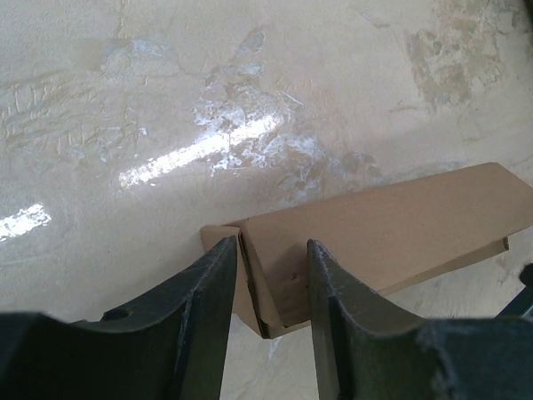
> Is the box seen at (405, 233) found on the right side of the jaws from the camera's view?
yes
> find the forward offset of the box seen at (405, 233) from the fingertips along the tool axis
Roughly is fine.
0.02 meters in the pointing direction.
